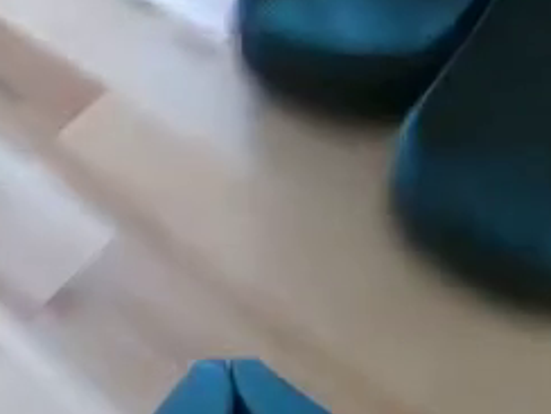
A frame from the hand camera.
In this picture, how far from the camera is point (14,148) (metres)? 0.261 metres
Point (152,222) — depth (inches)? 9.4 inches
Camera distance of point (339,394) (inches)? 7.9 inches
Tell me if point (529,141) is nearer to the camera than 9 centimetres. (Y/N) N
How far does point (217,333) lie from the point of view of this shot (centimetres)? 21.3 centimetres
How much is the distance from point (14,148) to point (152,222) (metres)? 0.066 metres
